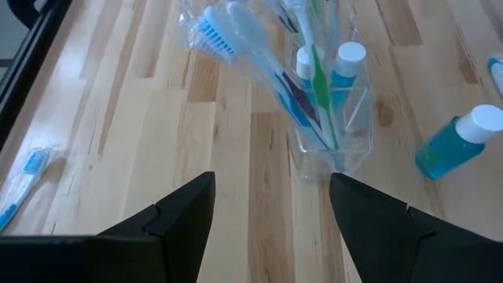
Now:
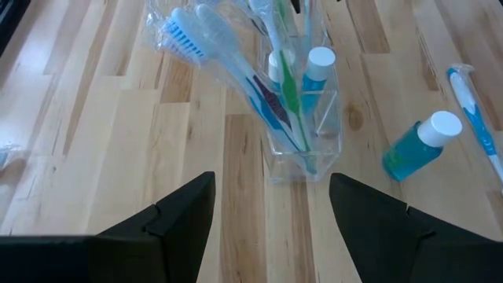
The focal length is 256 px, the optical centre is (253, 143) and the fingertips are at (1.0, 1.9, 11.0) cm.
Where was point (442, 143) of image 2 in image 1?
[484, 139]
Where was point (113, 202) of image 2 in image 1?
[145, 198]
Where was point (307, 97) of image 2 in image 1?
[336, 93]
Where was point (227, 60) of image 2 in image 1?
[257, 57]
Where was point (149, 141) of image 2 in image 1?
[177, 140]
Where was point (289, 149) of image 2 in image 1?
[317, 147]
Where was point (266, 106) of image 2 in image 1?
[295, 103]
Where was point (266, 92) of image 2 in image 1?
[295, 89]
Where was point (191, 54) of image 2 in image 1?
[222, 52]
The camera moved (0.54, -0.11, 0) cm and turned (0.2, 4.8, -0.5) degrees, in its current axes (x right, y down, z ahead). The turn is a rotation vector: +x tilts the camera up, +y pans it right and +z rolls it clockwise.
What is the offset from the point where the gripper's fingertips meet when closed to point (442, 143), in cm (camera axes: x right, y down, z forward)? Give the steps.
Same point in image 1: (484, 139)
Lens distortion: small
With the camera's turn undone = (484, 139) rotated by (-0.2, -4.8, 0.5) degrees = (448, 142)
Parallax in x = 448 − 442 = 6 px, too small to triangulate
Depth by eye ≈ 19.8 cm
Right of the camera ≈ 14.9 cm
Down from the camera ≈ 0.0 cm
Offset = (right, down, depth) − fingertips = (14.9, 0.0, 19.8) − (1.0, 1.9, 11.0) = (13.9, -1.9, 8.8) cm
Between the fingers? no
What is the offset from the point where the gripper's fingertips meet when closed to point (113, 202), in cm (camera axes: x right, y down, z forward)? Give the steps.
Same point in image 1: (145, 198)
Lens distortion: small
With the camera's turn undone = (145, 198) rotated by (-0.2, -4.8, 0.5) degrees = (118, 200)
Parallax in x = 118 − 113 = 5 px, too small to triangulate
Depth by eye ≈ 26.6 cm
Right of the camera ≈ -14.7 cm
Down from the camera ≈ 6.2 cm
Offset = (right, down, depth) − fingertips = (-14.7, 6.2, 26.6) − (1.0, 1.9, 11.0) = (-15.7, 4.3, 15.6) cm
Between the fingers? no
